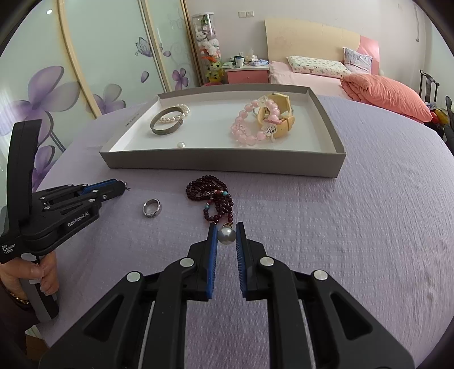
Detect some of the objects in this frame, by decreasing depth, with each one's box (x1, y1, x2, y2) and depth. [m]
- pink nightstand: [223, 66, 269, 84], 1.594 m
- pink bed: [269, 61, 352, 100], 1.339 m
- white floral pillow: [287, 56, 351, 79], 1.268 m
- white pearl bracelet: [158, 104, 190, 123], 0.305 m
- silver ring: [150, 106, 184, 135], 0.270 m
- gray shallow box: [100, 84, 346, 177], 0.240 m
- pink bead bracelet: [231, 96, 281, 146], 0.223 m
- silver ring: [142, 199, 162, 218], 0.176 m
- dark red bead bracelet: [186, 175, 234, 224], 0.174 m

